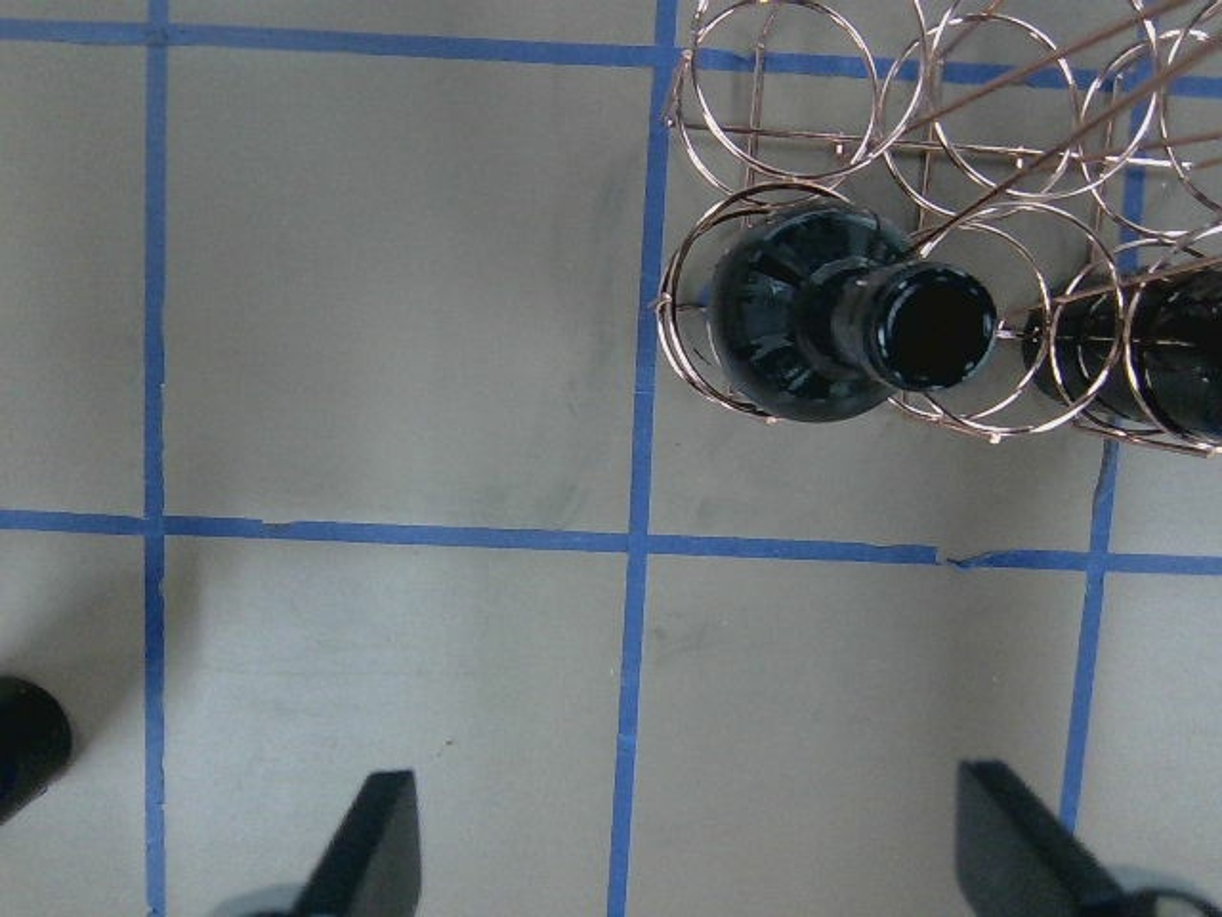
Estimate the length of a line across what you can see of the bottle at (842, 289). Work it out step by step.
Actual span ≈ 6.5 cm
Edges: (815, 203), (878, 403)
Span in the image = √((878 - 815)² + (403 - 203)²) = 210 px
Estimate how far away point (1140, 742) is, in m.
0.464
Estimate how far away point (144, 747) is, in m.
0.455
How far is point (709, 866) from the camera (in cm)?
46.7
